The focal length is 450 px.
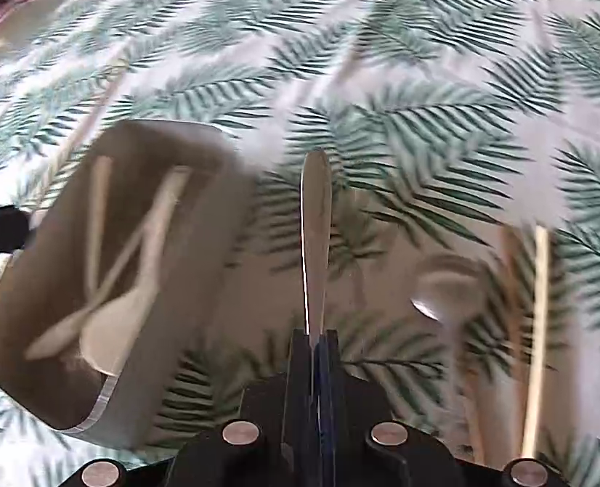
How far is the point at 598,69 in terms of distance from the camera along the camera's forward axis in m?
0.325

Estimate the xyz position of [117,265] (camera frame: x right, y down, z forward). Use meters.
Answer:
(-0.124, 0.016, 0.287)

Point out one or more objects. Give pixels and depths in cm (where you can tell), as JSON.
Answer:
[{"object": "grey tray", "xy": [200, 268], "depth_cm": 25.8}, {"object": "chopstick", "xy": [537, 334], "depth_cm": 21.9}, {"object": "metal spoon", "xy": [316, 218]}]

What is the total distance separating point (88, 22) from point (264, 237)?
54.0cm

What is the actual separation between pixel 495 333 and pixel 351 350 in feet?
0.265

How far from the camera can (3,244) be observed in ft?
0.559

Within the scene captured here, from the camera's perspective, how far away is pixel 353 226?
0.285m

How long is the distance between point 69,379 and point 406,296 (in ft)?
0.730

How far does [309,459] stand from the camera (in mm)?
78

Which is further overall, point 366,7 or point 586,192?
point 366,7

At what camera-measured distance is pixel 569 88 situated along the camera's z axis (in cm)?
31.7

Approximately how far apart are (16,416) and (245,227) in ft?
0.711

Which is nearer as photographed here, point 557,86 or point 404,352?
point 404,352

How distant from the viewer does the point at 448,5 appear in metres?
0.412

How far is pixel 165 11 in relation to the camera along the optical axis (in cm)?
52.3

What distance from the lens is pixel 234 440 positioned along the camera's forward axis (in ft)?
0.252

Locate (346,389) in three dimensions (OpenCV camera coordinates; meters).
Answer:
(0.010, 0.032, 0.096)

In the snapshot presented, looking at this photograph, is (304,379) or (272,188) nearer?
(304,379)
